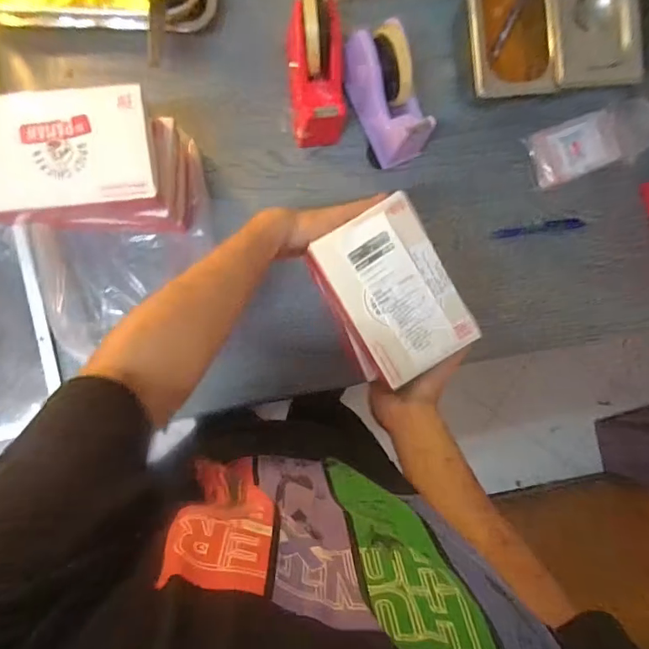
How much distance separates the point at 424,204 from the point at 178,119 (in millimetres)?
368

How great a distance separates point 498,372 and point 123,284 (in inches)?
50.34

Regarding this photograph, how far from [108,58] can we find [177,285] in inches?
16.78

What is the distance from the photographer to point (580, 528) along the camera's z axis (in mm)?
1483

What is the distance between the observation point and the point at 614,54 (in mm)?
633

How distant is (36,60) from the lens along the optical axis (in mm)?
618

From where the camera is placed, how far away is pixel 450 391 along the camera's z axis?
157.5 centimetres

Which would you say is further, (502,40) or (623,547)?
(623,547)

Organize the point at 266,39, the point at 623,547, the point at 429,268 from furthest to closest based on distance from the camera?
1. the point at 623,547
2. the point at 266,39
3. the point at 429,268

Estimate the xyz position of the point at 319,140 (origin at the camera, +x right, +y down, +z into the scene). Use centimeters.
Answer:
(-0.9, -24.9, 66.1)

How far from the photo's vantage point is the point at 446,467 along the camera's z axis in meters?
0.48

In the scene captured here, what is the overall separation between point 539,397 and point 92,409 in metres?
1.55

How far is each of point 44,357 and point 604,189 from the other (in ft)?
2.65

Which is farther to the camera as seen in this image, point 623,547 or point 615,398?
point 615,398

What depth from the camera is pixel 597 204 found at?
71.3cm

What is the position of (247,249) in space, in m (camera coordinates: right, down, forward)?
(-0.072, -0.069, 0.441)

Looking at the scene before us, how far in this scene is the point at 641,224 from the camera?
727 mm

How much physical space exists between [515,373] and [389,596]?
4.727 ft

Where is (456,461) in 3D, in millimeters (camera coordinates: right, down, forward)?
(131, 138, 480)

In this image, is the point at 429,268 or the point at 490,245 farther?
the point at 490,245

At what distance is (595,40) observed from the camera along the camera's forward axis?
632 mm

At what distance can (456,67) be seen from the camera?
69.7 cm

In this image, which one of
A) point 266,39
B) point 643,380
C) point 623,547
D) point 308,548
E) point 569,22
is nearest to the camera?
point 308,548
